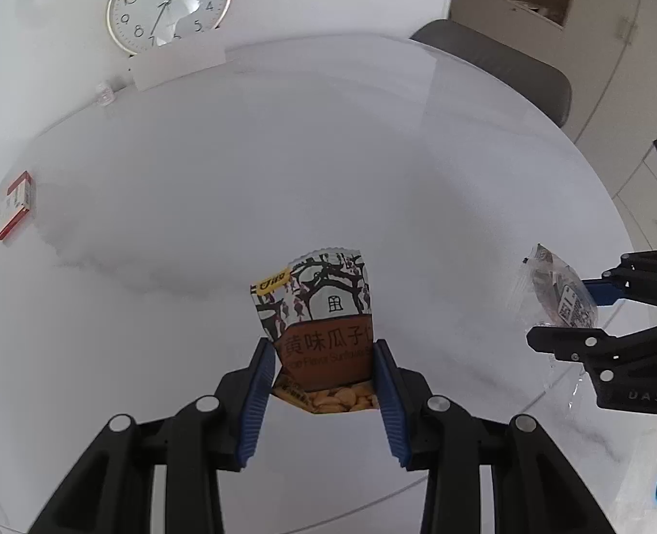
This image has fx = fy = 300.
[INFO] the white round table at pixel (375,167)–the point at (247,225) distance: 6in
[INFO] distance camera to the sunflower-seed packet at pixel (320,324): 4in
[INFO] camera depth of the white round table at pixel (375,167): 12in
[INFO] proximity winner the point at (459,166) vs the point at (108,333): the point at (108,333)
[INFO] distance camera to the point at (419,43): 23in
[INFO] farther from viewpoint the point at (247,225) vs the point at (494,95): the point at (494,95)
